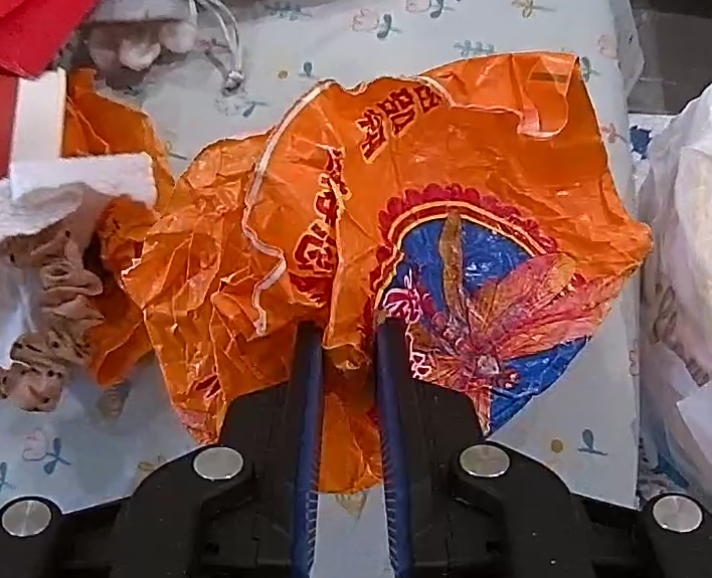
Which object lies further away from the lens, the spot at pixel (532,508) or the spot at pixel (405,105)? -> The spot at pixel (405,105)
